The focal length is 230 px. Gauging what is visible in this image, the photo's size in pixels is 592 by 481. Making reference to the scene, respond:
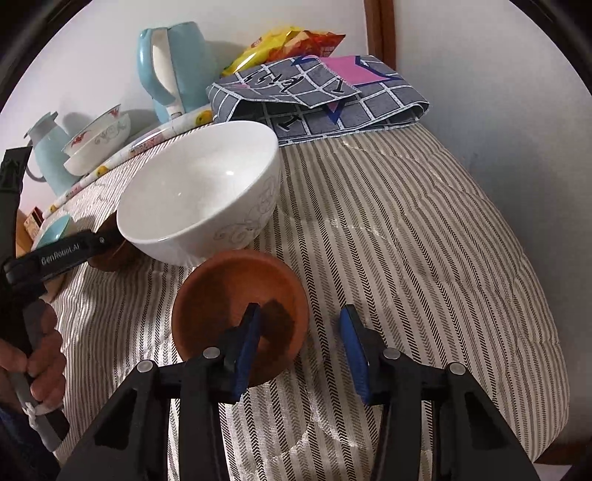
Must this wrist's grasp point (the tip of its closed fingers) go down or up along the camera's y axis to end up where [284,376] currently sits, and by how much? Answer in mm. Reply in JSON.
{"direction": "down", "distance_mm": 31}

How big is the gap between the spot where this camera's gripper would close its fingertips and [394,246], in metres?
0.076

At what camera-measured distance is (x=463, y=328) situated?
10.8 cm

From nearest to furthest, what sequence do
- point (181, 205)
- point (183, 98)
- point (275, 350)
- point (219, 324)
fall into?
point (275, 350), point (219, 324), point (181, 205), point (183, 98)

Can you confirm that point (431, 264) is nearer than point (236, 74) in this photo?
Yes

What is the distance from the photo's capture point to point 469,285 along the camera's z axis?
0.123m

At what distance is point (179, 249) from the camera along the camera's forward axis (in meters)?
0.106

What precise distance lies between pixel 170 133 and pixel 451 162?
406 mm

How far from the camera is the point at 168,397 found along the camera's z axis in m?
0.061

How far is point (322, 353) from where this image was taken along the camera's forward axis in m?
0.115

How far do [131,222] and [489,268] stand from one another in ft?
0.831

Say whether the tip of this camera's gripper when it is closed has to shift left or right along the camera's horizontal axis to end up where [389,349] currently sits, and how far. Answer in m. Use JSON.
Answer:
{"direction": "right", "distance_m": 0.033}

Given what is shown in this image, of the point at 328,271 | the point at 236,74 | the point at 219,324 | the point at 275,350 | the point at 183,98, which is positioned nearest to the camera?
the point at 275,350

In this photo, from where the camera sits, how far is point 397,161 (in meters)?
0.196

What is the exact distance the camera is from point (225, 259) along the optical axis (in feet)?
0.386

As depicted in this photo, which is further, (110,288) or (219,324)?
(110,288)

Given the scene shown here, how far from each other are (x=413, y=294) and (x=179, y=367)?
0.425 ft

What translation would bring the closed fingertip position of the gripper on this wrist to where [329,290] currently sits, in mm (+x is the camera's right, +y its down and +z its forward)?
(16, -14, 6)

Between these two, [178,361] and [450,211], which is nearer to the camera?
[178,361]

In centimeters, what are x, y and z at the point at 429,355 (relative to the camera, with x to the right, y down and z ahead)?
(7.2, 5.8, 10.5)

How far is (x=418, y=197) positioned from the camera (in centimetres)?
16.9

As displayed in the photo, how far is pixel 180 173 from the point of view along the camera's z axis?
16.7cm

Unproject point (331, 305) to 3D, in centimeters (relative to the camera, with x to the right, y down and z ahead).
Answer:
(1.8, 3.1, 13.0)

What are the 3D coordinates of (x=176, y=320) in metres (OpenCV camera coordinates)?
(-0.065, 0.036, 0.103)

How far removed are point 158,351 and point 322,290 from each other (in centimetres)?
12.0

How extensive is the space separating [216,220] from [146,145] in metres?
0.347

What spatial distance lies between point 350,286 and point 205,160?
0.153 meters
